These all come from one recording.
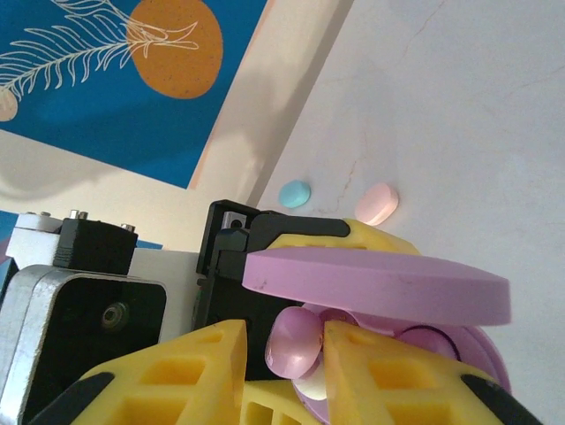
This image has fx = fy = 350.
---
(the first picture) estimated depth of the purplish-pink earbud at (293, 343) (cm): 9
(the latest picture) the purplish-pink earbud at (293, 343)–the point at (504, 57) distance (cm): 44
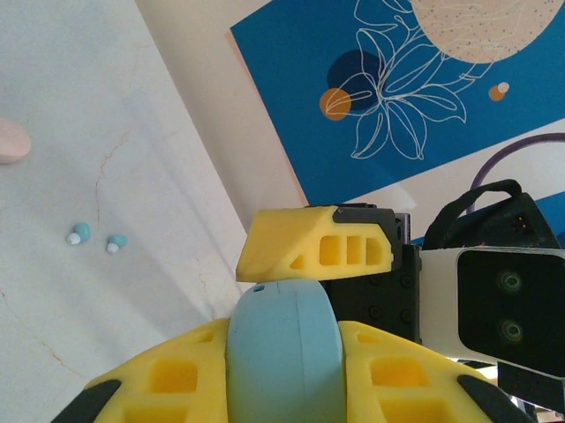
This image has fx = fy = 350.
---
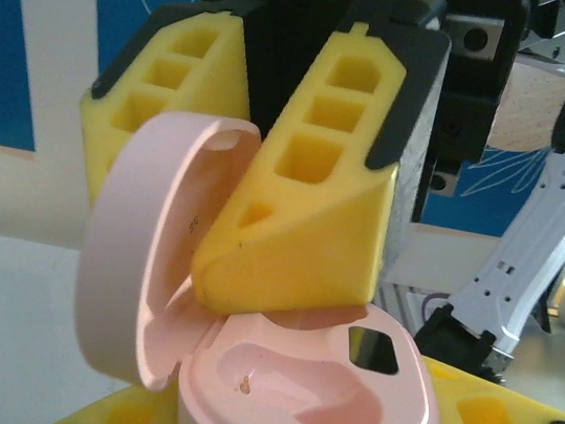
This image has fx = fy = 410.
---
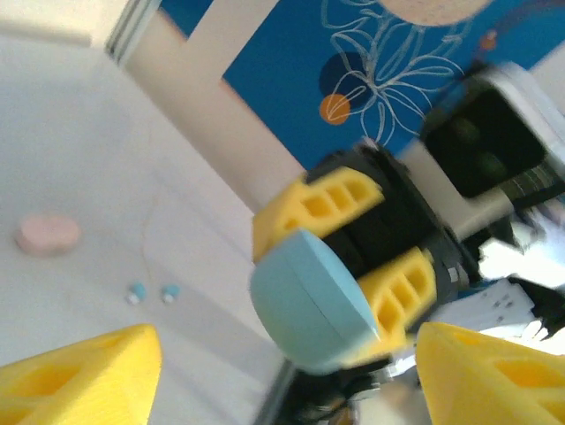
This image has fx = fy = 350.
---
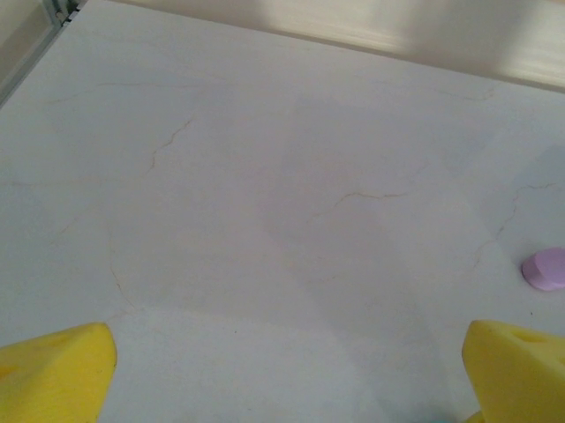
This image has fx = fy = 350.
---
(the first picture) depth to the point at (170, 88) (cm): 59
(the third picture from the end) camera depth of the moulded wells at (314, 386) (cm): 6
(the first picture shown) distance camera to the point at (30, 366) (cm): 9
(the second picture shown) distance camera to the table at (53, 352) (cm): 32
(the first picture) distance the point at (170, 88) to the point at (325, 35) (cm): 33
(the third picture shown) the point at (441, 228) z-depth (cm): 69
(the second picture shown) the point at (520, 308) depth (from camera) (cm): 13
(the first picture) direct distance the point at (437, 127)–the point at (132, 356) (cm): 45
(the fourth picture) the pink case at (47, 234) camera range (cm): 39
